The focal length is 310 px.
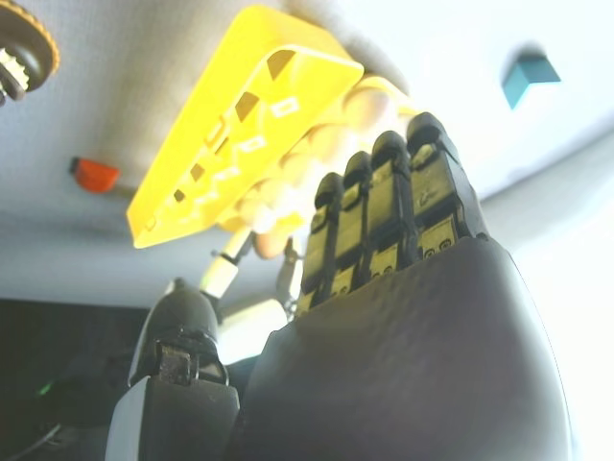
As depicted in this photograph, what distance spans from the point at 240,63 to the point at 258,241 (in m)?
0.262

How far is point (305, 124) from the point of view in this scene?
254 mm

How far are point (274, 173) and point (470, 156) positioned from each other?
0.242 m

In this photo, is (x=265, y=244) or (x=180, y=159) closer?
(x=180, y=159)

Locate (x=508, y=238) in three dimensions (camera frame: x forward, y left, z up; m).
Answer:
(0.528, -0.312, 0.001)

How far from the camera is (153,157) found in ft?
0.953

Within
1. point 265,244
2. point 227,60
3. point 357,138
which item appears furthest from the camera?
point 265,244

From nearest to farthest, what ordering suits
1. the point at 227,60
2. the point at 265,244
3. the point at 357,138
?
the point at 227,60, the point at 357,138, the point at 265,244

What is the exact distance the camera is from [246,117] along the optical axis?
0.240 metres

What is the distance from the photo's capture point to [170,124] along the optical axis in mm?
257

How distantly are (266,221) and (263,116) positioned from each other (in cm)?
13.1

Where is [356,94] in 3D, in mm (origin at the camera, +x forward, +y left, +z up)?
(229, -23, 106)

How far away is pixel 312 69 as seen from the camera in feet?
0.722

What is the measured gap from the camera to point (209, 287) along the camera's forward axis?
353mm

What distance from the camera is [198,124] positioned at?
22.1 centimetres

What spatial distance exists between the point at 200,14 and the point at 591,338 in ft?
1.909

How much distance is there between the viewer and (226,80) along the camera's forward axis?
0.182 m

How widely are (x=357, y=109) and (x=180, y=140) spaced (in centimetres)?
13.7

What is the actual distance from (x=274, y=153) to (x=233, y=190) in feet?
0.281

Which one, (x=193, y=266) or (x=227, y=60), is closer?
(x=227, y=60)

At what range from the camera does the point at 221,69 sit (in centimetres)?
18.8

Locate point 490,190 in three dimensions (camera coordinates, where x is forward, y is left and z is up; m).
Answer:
(0.533, -0.284, 0.083)

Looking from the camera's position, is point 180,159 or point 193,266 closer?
point 180,159
